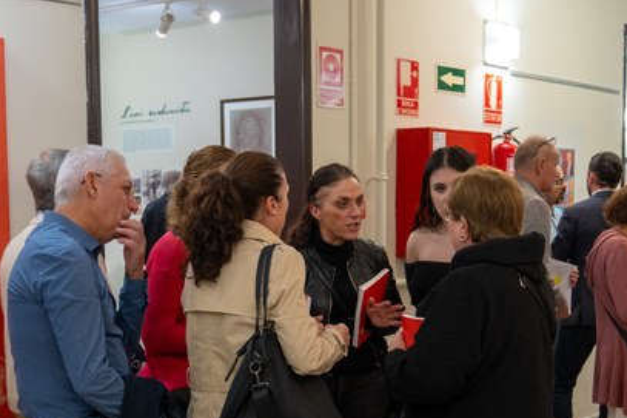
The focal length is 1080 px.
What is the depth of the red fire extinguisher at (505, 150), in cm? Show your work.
Edges: (512, 127), (501, 169)
Actual span ≈ 25.7 cm
Span in the image = sqrt((512 - 501)^2 + (169 - 127)^2) = 43 px
Depth = focal length * actual span / span in the image = 1080 * 25.7 / 43 = 645.5 cm
